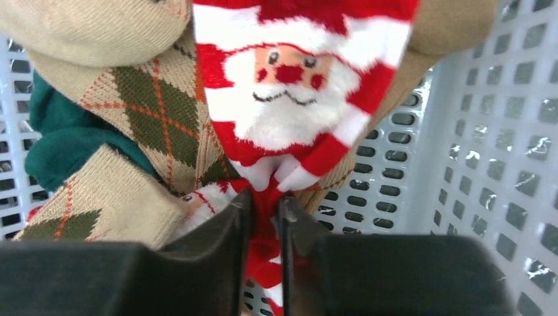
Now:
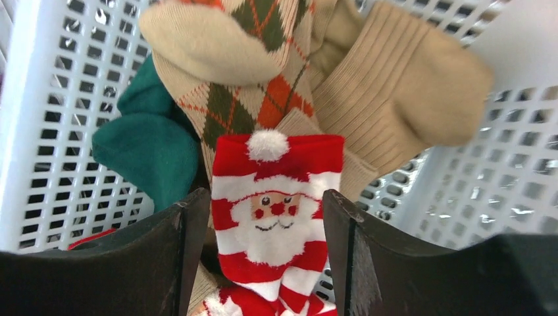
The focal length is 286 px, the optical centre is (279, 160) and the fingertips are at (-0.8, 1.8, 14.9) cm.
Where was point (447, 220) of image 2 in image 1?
[477, 160]
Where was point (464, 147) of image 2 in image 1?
[483, 46]
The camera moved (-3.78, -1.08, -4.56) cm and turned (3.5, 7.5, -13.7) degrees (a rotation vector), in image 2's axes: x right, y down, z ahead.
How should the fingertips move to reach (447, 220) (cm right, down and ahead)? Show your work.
Match in image 1: (477, 160)
Lens distortion: small
Without the rotation = (477, 160) rotated by (-3.5, -7.5, 13.7) degrees = (420, 216)
Parallax in x = 420 - 447 = -27 px
Pixels from centre = 420 - 279 = 141 px
Depth = (focal length × move right - pixels from centre × move ahead) / parallax = (286 × (-3.78) - 141 × (-4.56)) / (-27) = (-1081.08 - (-642.96)) / (-27) = -438.12 / (-27) = 16.2 cm
Right of the camera = (x - centre x) × depth / focal length = (447 - 279) × 16.2 / 286 = 9.5 cm
Down from the camera = (y - centre y) × depth / focal length = (220 - 160) × 16.2 / 286 = 3.4 cm
From the fingertips = (right, down, depth) - fingertips = (9.5, 3.4, 16.2) - (-0.8, 1.8, 14.9) = (10.3, 1.6, 1.3) cm
Would closing now pinch that exact spot? no
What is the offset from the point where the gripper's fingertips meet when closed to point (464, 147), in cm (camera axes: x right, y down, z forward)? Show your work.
Match in image 1: (483, 46)
Lens distortion: small
Without the rotation = (483, 46) rotated by (-3.5, -7.5, 13.7) degrees = (445, 116)
Parallax in y = 116 - 147 = -31 px
Pixels from centre = 116 - 160 = -44 px
Depth = (focal length × move down - pixels from centre × move ahead) / parallax = (286 × (-1.08) - (-44) × (-4.56)) / (-31) = (-308.88 - 200.64) / (-31) = -509.52 / (-31) = 16.4 cm
Right of the camera = (x - centre x) × depth / focal length = (464 - 279) × 16.4 / 286 = 10.6 cm
Down from the camera = (y - centre y) × depth / focal length = (147 - 160) × 16.4 / 286 = -0.7 cm
From the fingertips = (right, down, depth) - fingertips = (10.6, -0.7, 16.4) - (-0.8, 1.8, 14.9) = (11.4, -2.5, 1.5) cm
Would closing now pinch that exact spot? no
